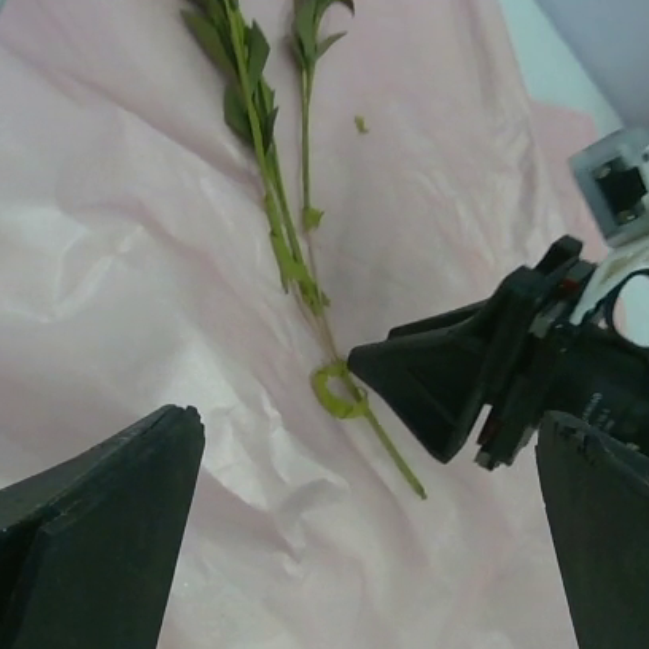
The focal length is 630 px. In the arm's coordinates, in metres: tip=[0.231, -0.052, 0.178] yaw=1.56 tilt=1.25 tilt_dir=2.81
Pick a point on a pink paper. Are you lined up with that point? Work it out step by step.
Pink paper: at (83, 280)
Spot straight below the gripper: (109, 461)
Offset right in the picture ≈ -0.020 m
Offset up in the picture ≈ 0.074 m
Picture right, in the arm's axes = (cos(yaw), sin(yaw)) = (cos(1.56), sin(1.56)) = (0.011, 1.000)
Picture up, in the arm's axes = (-sin(yaw), cos(yaw)) = (-1.000, 0.011)
Move = offset right × picture right + offset up × picture up = -0.020 × (0.011, 1.000) + 0.074 × (-1.000, 0.011) = (-0.074, -0.019) m
Target = tip + move = (0.231, -0.052) + (-0.074, -0.019) = (0.157, -0.071) m
Length of the move = √((-0.074)² + (-0.019)²) = 0.076 m
Lined up (within 0.02 m)? 0.076 ≥ 0.02, so no
